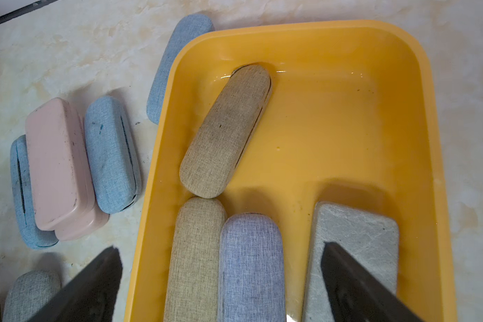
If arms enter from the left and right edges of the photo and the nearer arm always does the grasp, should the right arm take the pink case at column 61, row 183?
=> no
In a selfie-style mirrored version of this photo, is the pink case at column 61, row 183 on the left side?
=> no
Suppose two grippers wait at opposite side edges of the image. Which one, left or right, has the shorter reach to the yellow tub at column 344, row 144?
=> right
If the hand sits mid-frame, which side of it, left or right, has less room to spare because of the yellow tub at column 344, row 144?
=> right
